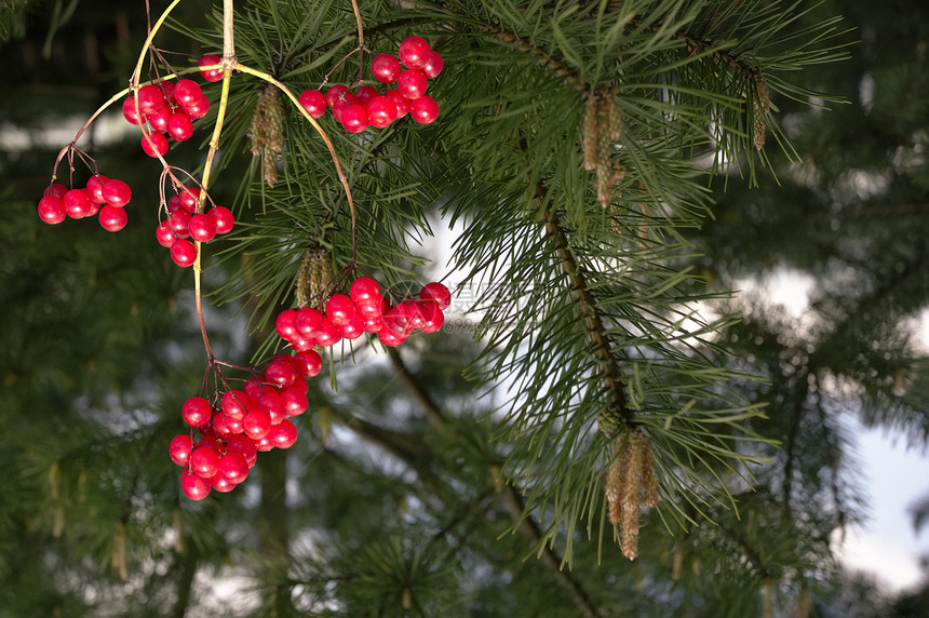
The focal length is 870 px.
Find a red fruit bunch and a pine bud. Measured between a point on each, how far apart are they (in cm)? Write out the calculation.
Red fruit bunch: pixel (364, 316), depth ~ 27.5 cm
Pine bud: pixel (268, 132), depth ~ 27.0 cm
Difference in the image plane ~ 6.4 cm
Depth difference = 27.5 - 27.0 = 0.5 cm
Straight-line distance = sqrt(difference in the image plane**2 + depth difference**2) = sqrt(6.4**2 + 0.5**2) = 6.4 cm
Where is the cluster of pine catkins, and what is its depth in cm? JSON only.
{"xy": [631, 487], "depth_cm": 27.4}
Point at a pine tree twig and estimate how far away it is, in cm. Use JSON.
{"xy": [590, 322], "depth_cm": 30.0}
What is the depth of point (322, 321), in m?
0.27
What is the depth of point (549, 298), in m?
0.31
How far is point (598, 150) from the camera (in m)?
0.24
